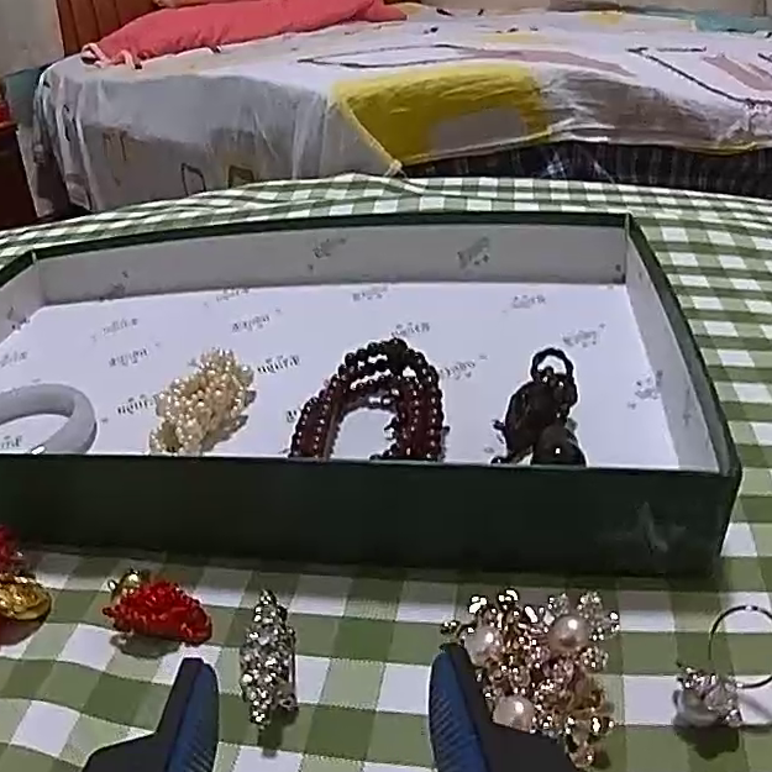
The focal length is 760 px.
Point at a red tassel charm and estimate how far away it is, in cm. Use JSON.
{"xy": [153, 608], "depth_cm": 19.1}
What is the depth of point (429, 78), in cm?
60.9
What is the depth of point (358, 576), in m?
0.205
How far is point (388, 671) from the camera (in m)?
0.177
